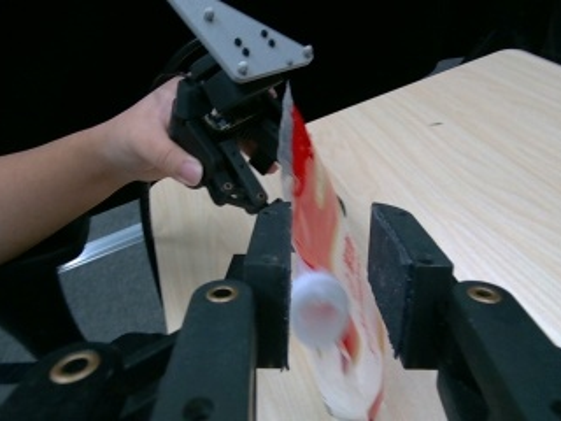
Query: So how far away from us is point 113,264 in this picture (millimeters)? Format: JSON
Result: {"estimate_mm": 1277}
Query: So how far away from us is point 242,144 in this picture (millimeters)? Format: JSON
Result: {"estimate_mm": 285}
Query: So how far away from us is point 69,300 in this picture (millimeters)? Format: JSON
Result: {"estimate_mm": 1207}
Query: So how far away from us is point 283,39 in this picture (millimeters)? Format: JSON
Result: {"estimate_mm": 223}
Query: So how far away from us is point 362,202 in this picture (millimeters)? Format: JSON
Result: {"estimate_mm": 411}
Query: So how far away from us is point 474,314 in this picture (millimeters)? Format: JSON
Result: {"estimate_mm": 64}
